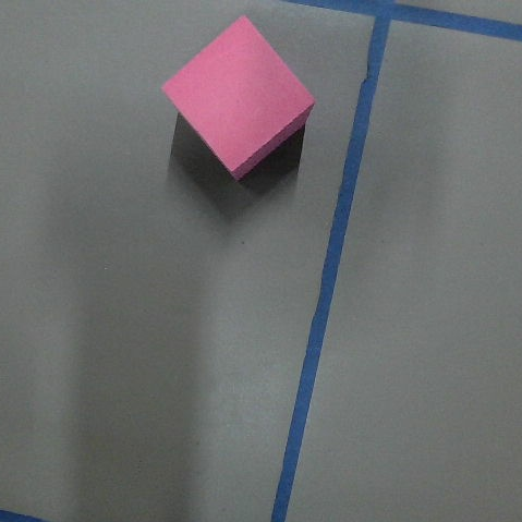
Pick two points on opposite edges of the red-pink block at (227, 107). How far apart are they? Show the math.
Actual size ~ 6.0 cm
Opposite edges: (197, 133), (284, 61)
Size in the image = sqrt((284 - 197)**2 + (133 - 61)**2) = 113 px
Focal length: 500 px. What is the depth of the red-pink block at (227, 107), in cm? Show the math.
Distance = focal length * actual size / size in the image = 500 * 6.0 / 113 = 26.5 cm
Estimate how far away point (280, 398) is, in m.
0.351
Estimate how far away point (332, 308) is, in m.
0.343
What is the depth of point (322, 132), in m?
0.331
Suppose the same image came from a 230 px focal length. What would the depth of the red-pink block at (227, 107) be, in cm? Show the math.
Distance = focal length * actual size / size in the image = 230 * 6.0 / 113 = 12.2 cm
